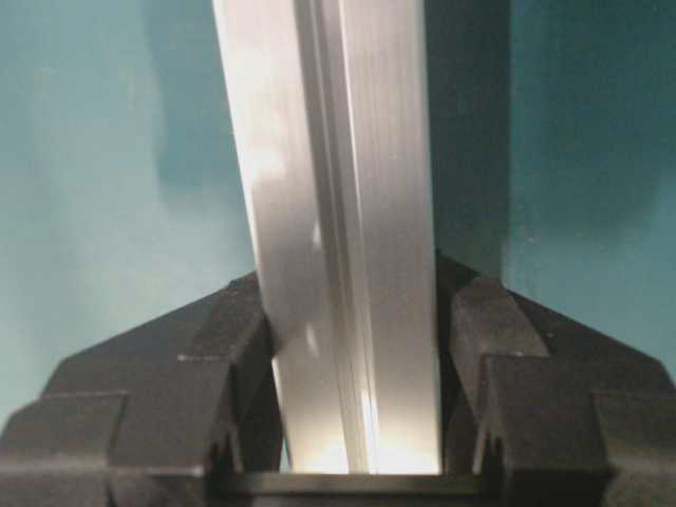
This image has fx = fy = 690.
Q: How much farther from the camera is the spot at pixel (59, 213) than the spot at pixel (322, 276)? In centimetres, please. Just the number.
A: 4.9
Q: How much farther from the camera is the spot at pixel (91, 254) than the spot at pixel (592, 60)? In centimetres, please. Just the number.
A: 2.4
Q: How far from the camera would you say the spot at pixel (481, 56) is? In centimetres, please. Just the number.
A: 14.7
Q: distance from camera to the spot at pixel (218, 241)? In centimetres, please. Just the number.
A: 16.9
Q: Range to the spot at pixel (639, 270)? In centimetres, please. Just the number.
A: 16.9
